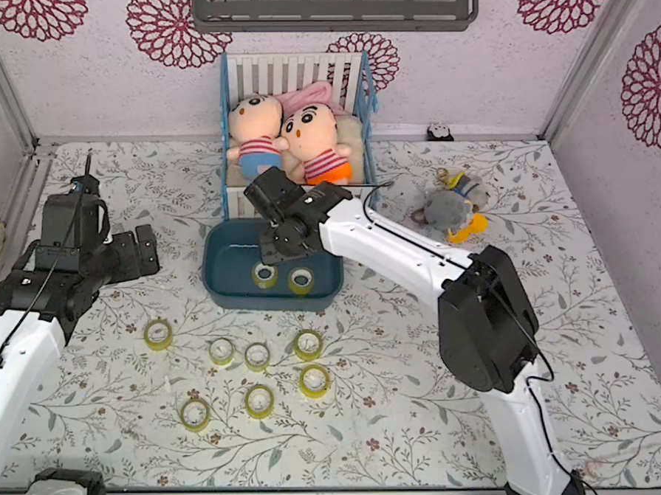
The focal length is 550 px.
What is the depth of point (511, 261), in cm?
56.3
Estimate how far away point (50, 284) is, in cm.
50.6
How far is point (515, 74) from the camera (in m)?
1.159
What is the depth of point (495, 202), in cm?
113.3
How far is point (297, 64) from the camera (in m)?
1.119
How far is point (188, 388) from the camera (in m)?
0.887
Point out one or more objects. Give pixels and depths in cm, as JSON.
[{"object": "yellow tape roll", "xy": [158, 334], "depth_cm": 94.5}]
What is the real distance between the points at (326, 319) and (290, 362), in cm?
10.0
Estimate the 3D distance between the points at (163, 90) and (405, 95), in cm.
53.2
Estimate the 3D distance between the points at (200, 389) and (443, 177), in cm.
66.2
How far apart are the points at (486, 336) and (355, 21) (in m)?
0.608
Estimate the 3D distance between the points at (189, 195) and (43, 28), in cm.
43.2
